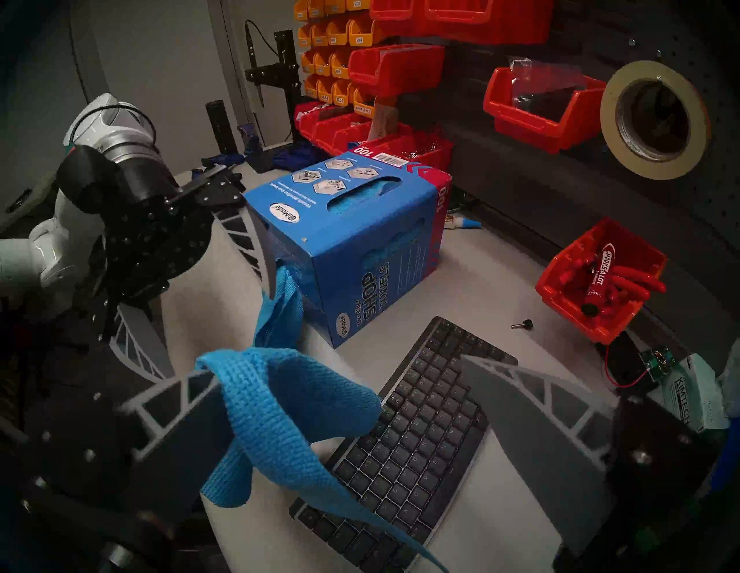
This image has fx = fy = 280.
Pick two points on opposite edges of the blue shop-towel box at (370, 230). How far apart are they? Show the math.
Physical size: about 24.4 cm
Opposite edges: (332, 158), (405, 294)
Apparent size = sqrt((405 - 332)^2 + (294 - 158)^2) = 154 px
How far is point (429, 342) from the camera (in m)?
0.38
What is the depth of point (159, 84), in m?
1.63
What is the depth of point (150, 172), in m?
0.20
